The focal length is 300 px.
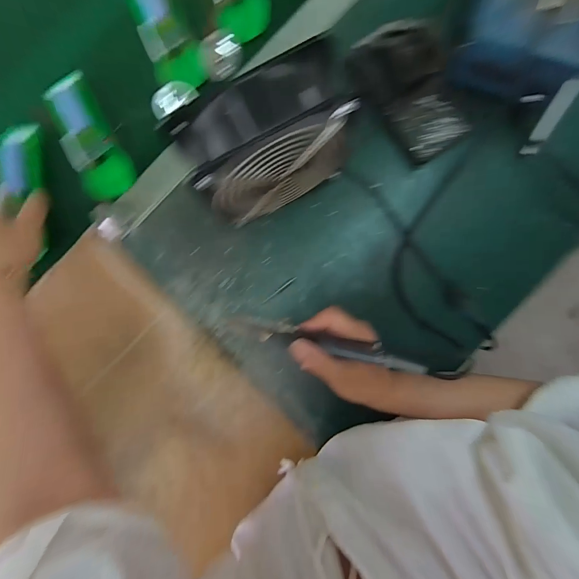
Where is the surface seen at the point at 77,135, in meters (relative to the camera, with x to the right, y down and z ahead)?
(-0.250, -0.182, 0.359)

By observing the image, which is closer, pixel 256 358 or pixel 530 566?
pixel 530 566

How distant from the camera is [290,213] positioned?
365mm

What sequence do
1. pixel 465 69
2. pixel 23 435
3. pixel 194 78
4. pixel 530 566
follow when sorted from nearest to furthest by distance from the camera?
pixel 530 566 < pixel 23 435 < pixel 465 69 < pixel 194 78

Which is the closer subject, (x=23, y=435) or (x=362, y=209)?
(x=23, y=435)

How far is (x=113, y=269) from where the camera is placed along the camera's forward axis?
1.213ft

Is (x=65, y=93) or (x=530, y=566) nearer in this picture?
(x=530, y=566)

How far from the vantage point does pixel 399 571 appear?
0.178 meters

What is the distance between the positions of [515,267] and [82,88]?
1.848ft

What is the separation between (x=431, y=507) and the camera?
7.59 inches

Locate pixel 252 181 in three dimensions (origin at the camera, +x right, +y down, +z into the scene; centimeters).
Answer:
(-3.3, -9.6, 26.7)

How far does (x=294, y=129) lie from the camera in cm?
23.1

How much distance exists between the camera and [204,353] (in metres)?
0.359

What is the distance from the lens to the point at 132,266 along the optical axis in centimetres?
37.3

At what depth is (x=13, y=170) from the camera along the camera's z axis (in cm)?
37.8

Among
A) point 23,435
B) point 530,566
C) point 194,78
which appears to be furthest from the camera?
point 194,78

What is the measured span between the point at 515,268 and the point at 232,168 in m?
0.338

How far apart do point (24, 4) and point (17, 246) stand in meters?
0.473

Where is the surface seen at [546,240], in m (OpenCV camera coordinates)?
(0.302, -0.058, 0.348)

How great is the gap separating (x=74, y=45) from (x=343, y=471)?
0.811m

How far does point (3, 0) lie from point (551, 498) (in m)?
0.871

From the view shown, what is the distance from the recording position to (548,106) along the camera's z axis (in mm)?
321

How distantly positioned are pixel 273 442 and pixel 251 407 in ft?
0.146
